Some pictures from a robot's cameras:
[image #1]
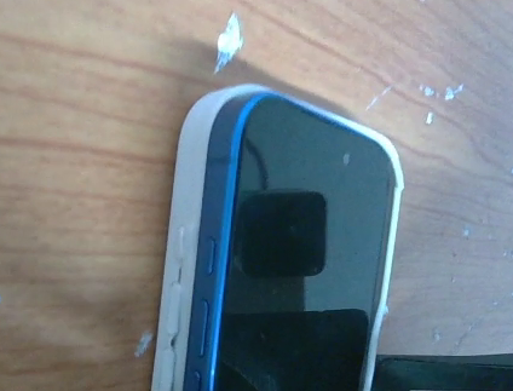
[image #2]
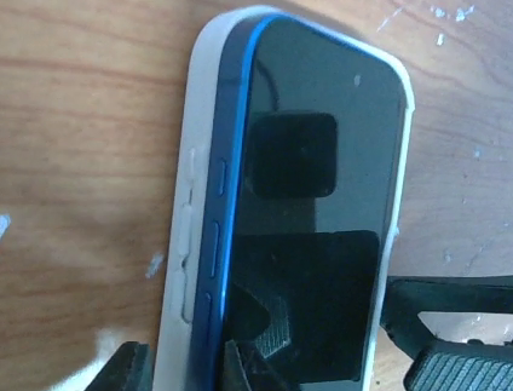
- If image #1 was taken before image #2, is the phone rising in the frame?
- yes
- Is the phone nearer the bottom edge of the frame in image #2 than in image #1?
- no
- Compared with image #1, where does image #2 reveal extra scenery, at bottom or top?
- bottom
